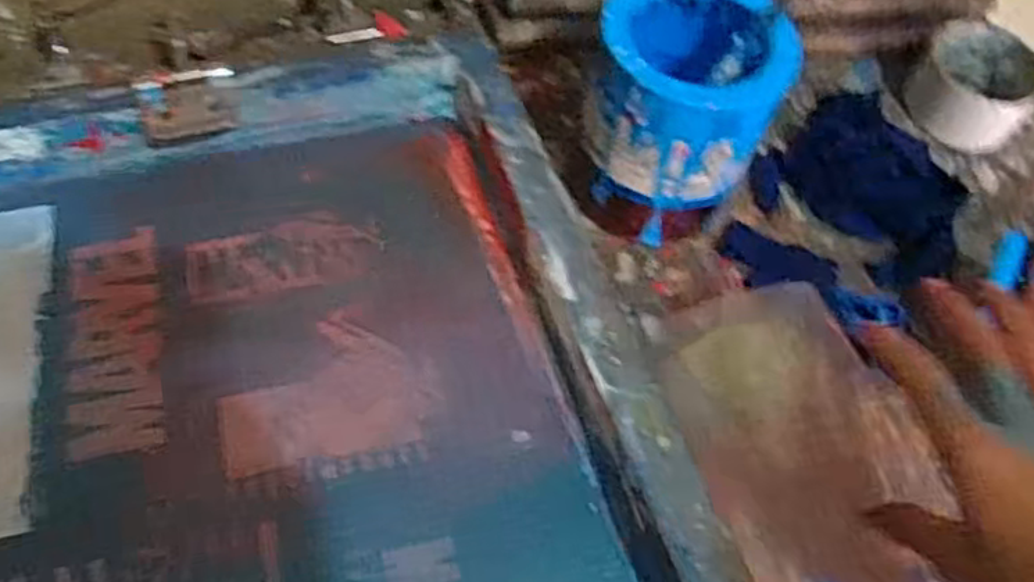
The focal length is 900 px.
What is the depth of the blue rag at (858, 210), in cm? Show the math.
Edge pixels: (753, 288), (912, 130)
Real size: about 14.6 cm
Size in the image = sqrt((912 - 753)^2 + (288 - 130)^2) = 224 px
Depth = focal length * real size / size in the image = 900 * 14.6 / 224 = 58.7 cm
